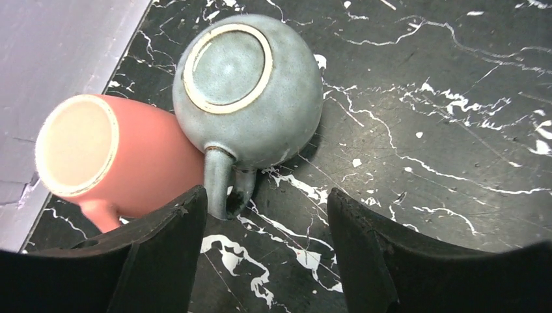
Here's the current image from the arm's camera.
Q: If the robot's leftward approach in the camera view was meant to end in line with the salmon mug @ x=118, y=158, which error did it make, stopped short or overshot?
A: stopped short
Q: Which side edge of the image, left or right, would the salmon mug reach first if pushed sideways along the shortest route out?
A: left
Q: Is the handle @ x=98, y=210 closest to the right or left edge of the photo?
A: left
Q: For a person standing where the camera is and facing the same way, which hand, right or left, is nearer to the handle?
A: left
